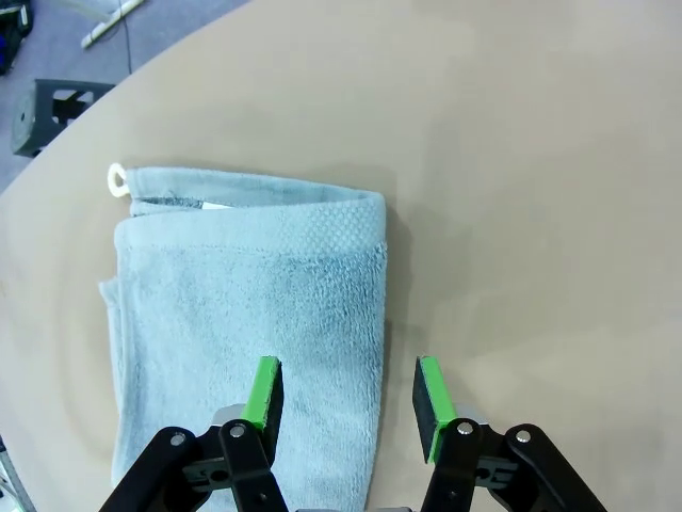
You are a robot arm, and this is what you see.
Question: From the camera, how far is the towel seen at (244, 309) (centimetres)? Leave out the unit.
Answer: 18.8

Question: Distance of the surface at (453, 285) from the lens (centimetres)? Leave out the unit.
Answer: 16.2

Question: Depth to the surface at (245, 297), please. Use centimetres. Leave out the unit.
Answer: 18.7

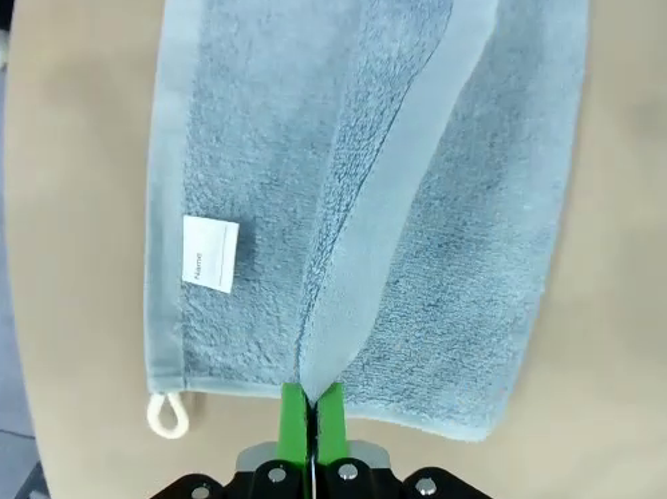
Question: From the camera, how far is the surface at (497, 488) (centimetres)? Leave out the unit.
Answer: 23.8

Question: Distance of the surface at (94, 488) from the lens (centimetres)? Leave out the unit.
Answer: 25.7

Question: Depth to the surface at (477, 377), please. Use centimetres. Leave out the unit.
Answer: 22.5

